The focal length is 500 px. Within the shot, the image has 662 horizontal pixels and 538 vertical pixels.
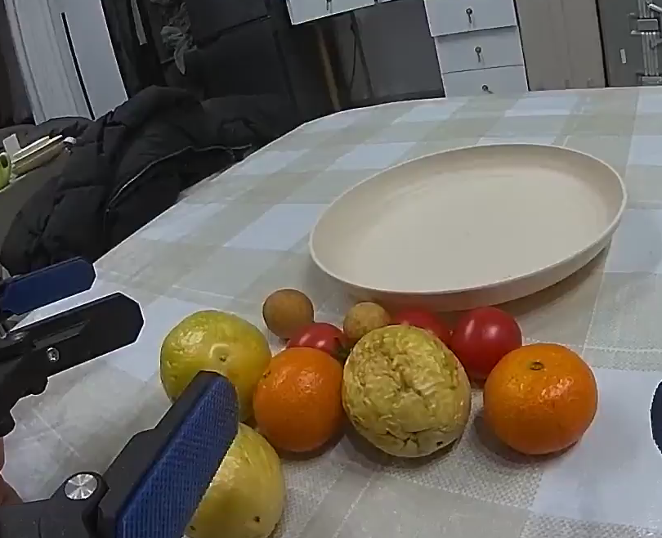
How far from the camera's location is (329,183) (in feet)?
1.59

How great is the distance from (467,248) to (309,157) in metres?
0.32

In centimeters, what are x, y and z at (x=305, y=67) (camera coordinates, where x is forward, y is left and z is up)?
(293.5, 19.8, 123.0)

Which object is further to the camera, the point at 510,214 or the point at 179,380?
the point at 510,214

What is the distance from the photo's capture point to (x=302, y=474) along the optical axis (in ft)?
0.65

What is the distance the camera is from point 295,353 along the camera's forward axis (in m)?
0.21

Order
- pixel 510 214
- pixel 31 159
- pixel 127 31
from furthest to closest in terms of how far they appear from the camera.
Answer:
pixel 127 31, pixel 31 159, pixel 510 214

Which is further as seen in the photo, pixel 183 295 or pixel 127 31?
pixel 127 31

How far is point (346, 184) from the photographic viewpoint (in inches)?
18.62

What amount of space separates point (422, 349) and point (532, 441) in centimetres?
5.3

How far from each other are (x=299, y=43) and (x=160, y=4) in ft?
3.50

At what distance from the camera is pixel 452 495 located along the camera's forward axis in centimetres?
16.7

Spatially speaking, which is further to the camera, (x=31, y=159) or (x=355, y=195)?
(x=31, y=159)

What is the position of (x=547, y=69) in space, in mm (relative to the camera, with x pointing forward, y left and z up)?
(2422, -1161, 1112)

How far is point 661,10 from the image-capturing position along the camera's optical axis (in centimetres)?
192.9

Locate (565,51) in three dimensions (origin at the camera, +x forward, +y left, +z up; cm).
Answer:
(232.6, -123.6, 119.6)

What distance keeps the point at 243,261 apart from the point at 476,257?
0.610ft

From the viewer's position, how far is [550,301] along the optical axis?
0.24 meters

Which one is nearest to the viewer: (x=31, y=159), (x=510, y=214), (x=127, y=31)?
(x=510, y=214)

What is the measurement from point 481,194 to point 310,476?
0.25m

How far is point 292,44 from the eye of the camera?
2821 mm

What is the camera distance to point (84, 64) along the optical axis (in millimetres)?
3231

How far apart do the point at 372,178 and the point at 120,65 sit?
139.36 inches
